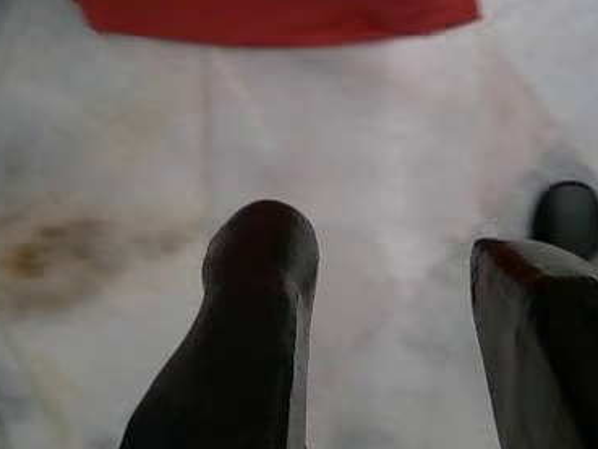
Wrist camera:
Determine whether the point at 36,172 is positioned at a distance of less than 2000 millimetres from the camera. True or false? True.
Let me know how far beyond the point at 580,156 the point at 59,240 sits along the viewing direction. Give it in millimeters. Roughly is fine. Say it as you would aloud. One hundred eight millimetres.
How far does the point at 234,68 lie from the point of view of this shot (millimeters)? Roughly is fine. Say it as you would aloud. Six hundred forty-three millimetres.
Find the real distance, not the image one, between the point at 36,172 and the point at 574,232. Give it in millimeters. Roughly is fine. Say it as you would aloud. Five hundred thirty-two millimetres.
